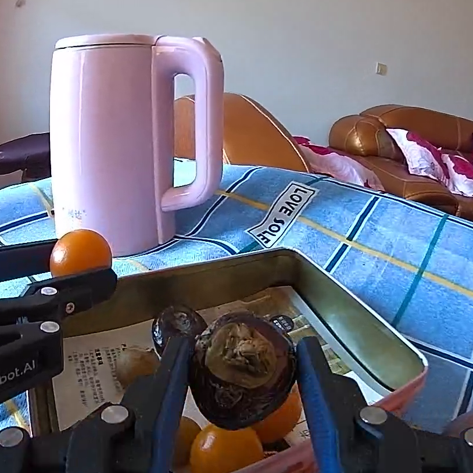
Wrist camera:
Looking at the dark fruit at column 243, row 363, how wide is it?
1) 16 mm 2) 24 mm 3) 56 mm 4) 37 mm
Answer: 4
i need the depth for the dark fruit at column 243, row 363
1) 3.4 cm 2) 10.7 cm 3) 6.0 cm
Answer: 2
